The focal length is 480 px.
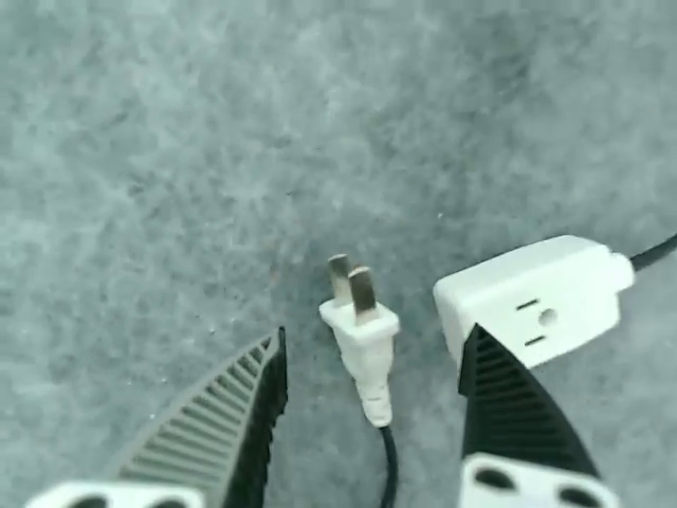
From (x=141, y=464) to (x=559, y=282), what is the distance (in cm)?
12.2

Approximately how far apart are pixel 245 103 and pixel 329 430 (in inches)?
4.58

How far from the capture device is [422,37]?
0.14 m

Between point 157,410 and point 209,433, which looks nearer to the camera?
point 209,433

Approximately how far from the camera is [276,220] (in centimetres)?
15.0

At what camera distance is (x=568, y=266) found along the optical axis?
5.66 inches

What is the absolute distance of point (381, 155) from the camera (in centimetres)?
14.9

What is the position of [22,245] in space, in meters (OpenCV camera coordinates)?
(-0.089, -0.001, 0.141)

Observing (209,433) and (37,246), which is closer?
(209,433)

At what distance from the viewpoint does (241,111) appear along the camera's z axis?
0.14 meters

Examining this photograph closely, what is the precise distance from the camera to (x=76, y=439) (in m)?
0.16

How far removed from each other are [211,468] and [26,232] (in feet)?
0.33

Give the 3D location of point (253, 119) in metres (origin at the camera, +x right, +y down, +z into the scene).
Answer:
(-0.022, -0.038, 0.140)

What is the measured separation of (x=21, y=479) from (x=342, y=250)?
0.13 meters

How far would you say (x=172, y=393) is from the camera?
0.16m

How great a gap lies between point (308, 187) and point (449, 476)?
12.8 cm

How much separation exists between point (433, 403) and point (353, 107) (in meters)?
0.11

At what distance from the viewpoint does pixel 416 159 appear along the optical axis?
151mm

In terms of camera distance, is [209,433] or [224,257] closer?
[209,433]

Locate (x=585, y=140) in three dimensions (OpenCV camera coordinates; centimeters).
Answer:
(8.4, -3.6, 15.8)

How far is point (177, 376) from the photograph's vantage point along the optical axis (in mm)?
160
